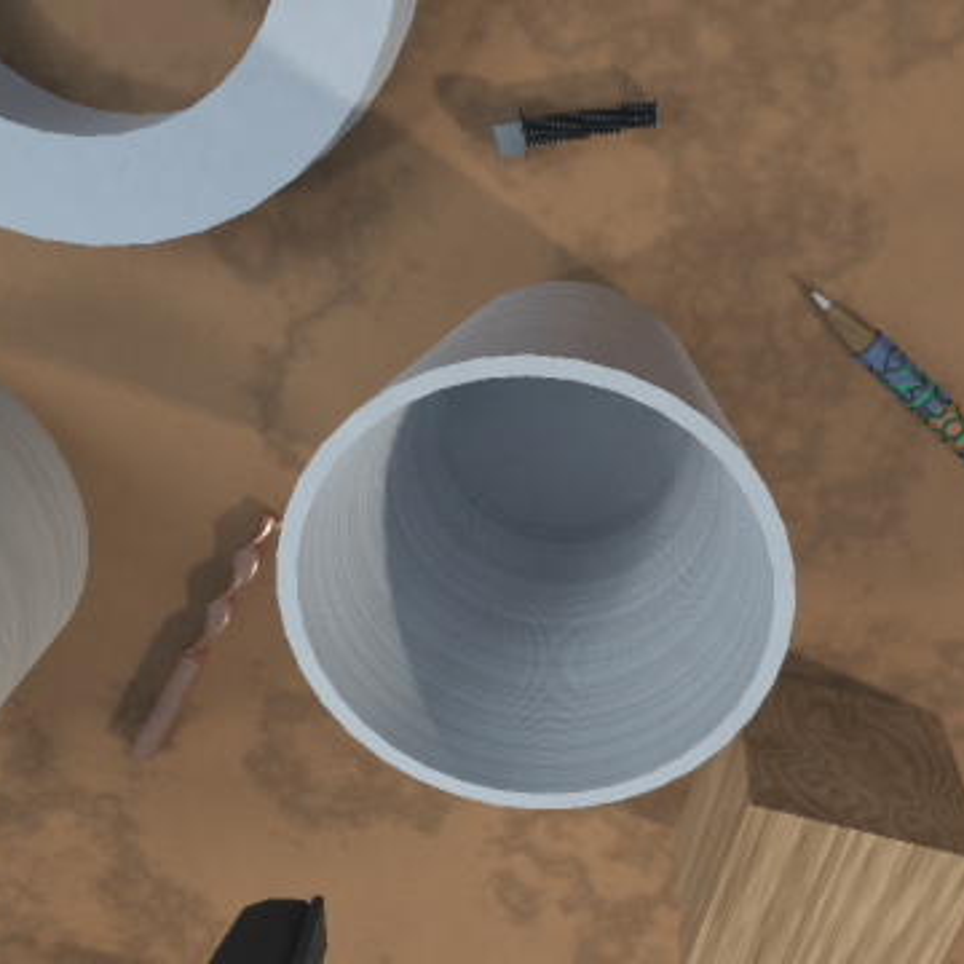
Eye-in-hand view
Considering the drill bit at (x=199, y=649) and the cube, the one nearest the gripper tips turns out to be the cube.
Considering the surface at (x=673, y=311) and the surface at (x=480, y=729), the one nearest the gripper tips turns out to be the surface at (x=480, y=729).
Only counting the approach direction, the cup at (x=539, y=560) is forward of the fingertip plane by 0.134 m.
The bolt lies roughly 0.153 m from the fingertips.
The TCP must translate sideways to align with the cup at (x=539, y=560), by 0.021 m left.
